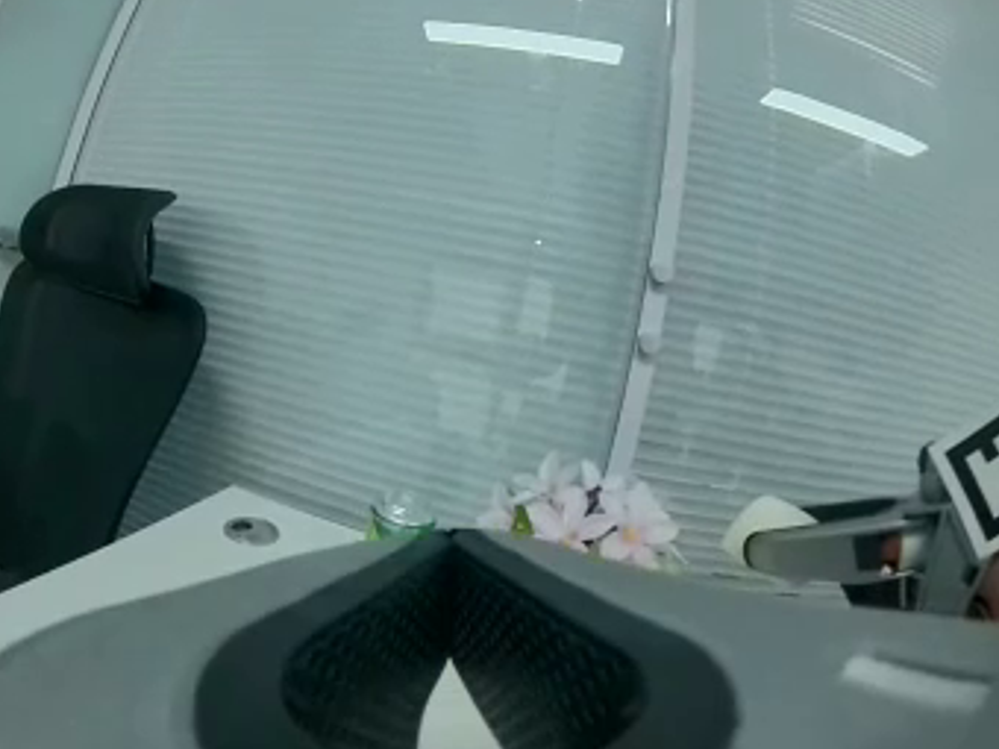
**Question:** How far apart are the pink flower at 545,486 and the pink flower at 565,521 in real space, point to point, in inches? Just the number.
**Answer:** 2.5

